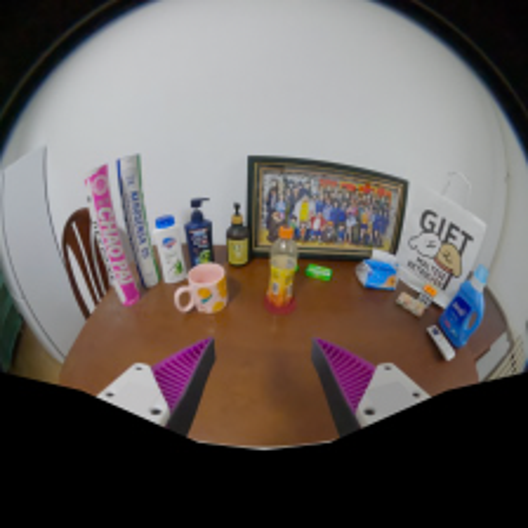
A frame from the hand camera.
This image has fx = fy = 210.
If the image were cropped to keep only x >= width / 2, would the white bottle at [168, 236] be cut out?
Yes
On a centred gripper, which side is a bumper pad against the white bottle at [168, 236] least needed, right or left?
Right
